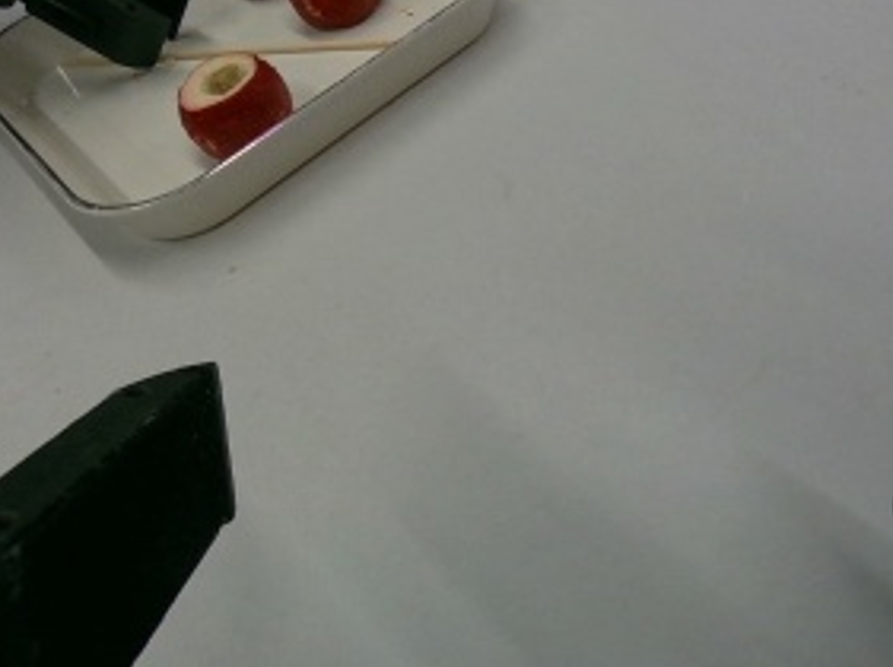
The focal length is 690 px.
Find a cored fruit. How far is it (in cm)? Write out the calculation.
Location: (233, 100)
Endpoints: (189, 129), (272, 70)
Span in the image = √((272 - 189)² + (129 - 70)²) = 102 px
True span ≈ 2.8 cm
Depth = focal length × true span / span in the image = 690 × 2.8 / 102 = 18.9 cm
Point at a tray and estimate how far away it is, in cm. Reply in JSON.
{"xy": [84, 119], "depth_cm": 23.3}
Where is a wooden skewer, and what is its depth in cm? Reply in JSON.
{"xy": [341, 42], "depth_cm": 22.7}
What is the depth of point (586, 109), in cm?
18.8
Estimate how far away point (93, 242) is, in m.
0.20
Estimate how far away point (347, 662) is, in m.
0.12
